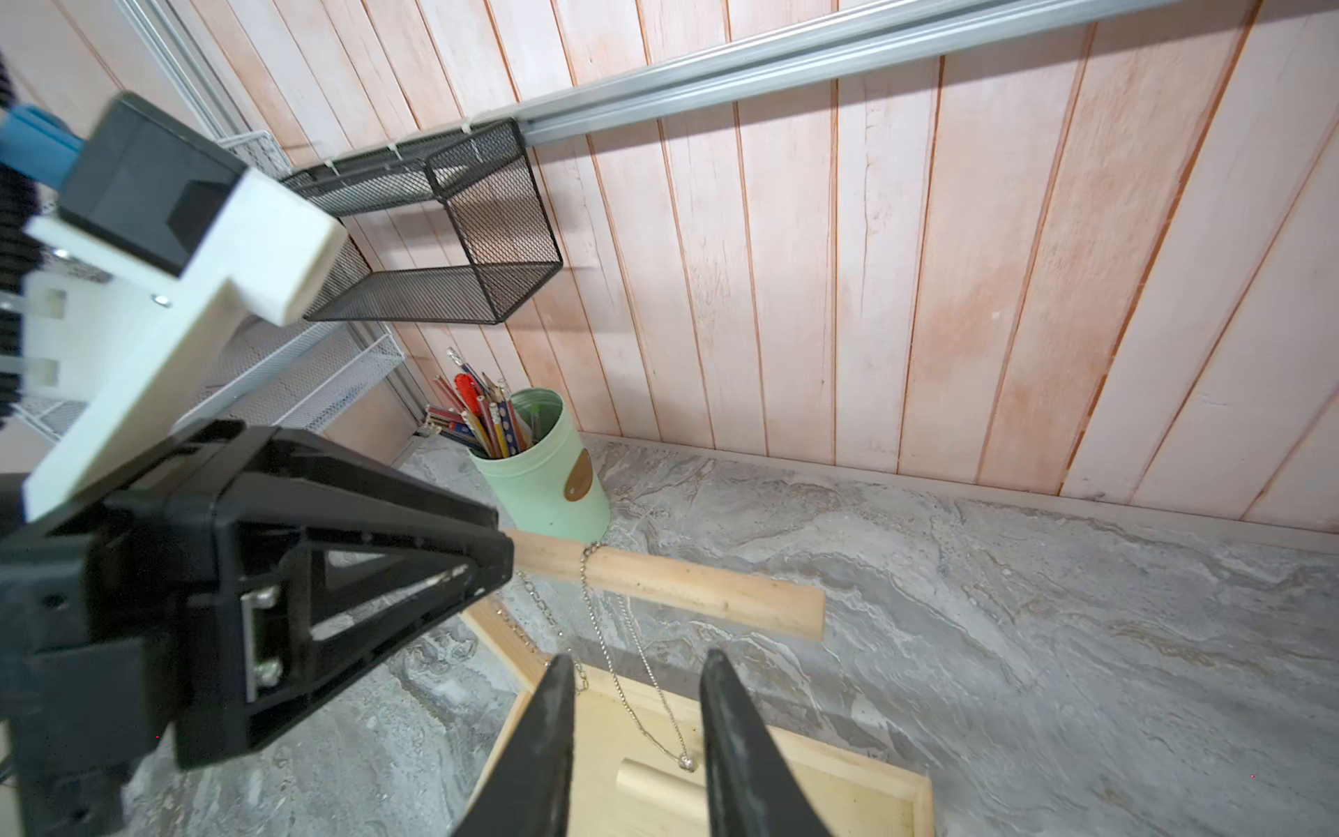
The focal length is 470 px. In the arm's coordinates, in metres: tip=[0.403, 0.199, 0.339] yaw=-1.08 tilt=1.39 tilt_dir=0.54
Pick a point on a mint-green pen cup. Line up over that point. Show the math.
Mint-green pen cup: at (542, 470)
Going straight down, the gripper lands: below the image
Gap right in the image ≈ -0.152 m
Gap up in the image ≈ 0.282 m
Image right, in the arm's axes = (cos(yaw), sin(yaw)) = (cos(-1.08), sin(-1.08)) = (0.471, -0.882)
Image up, in the arm's axes = (-sin(yaw), cos(yaw)) = (0.882, 0.471)
Move = gap right · image right + gap up · image up = -0.152 · (0.471, -0.882) + 0.282 · (0.882, 0.471) = (0.177, 0.267) m
Target = tip + move = (0.403, 0.199) + (0.177, 0.267) = (0.580, 0.466) m
Length of the move = √(0.177² + 0.267²) = 0.320 m
Lined up before moving (within 0.02 m)? 0.320 ≥ 0.02, so no
